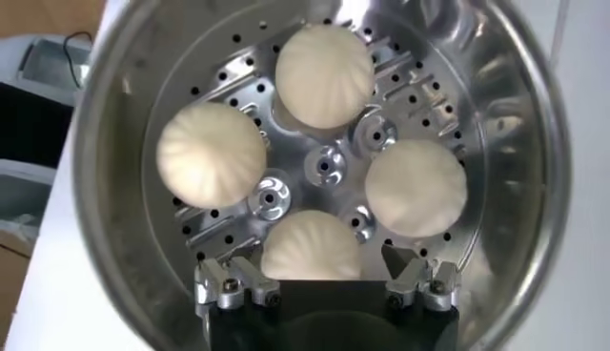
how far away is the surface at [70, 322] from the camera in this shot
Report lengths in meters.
approximately 0.366 m

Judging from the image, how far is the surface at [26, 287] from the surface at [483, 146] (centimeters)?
approximately 51.3 cm

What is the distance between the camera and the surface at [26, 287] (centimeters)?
approximately 36.4 cm

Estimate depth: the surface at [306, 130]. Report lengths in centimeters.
approximately 25.0 cm

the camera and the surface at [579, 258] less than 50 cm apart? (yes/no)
yes

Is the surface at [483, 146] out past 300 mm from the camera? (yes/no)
no

